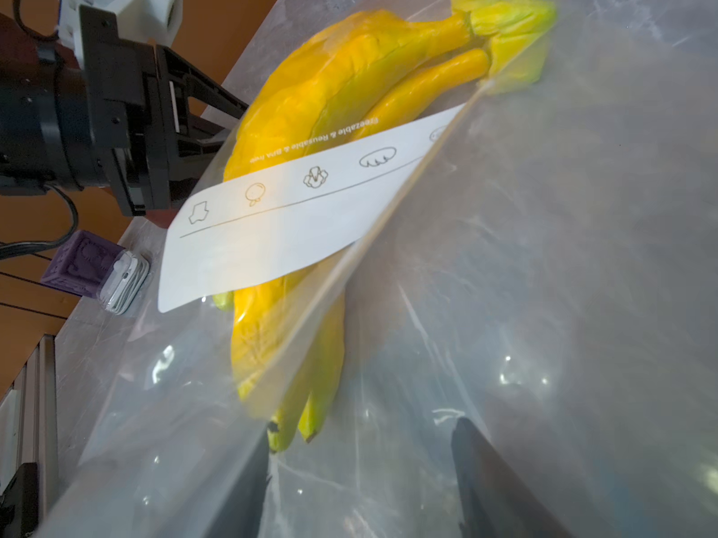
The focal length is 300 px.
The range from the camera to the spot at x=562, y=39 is 0.157 meters.
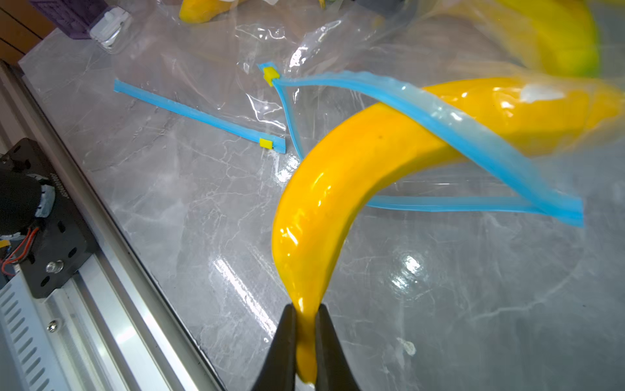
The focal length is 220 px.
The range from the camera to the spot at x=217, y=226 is 0.216 meters.
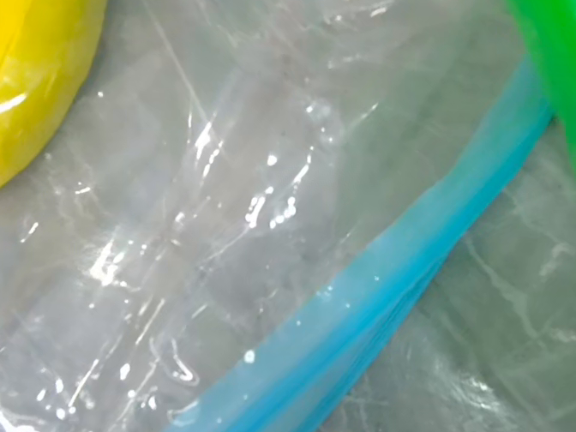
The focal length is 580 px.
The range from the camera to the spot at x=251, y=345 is 0.151 meters.
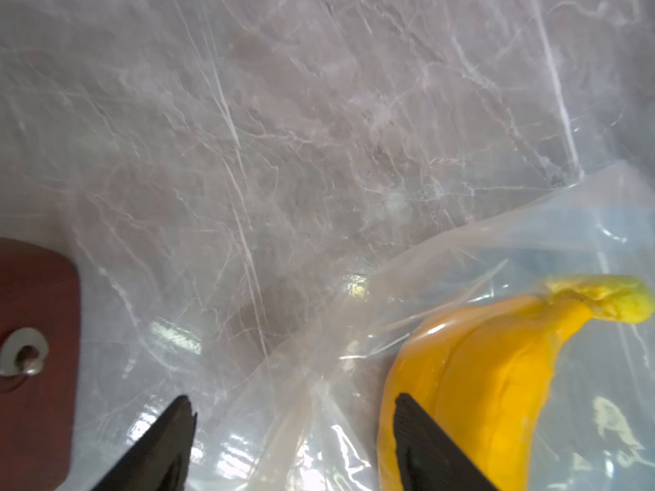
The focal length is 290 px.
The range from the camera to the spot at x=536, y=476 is 0.189 meters.
